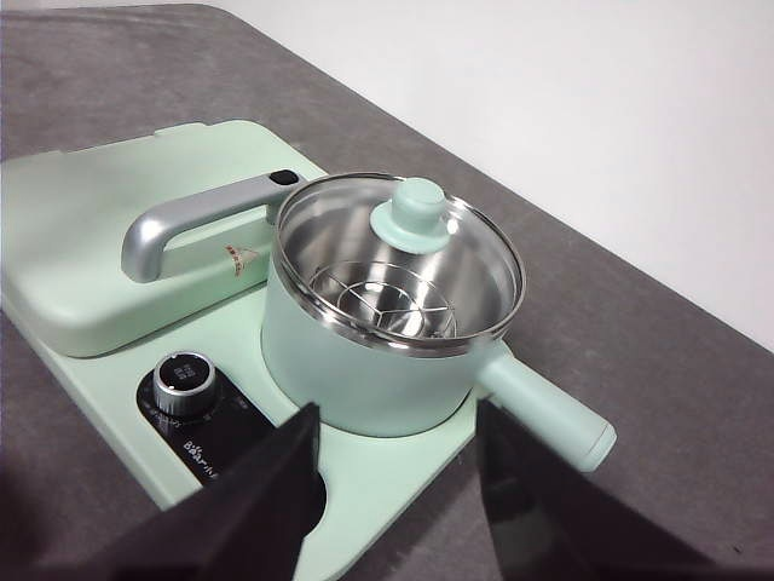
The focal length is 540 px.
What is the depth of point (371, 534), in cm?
29.6
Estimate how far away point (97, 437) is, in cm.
35.1
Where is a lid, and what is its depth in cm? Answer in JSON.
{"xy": [396, 263], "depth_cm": 39.0}
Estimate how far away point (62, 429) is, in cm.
34.9
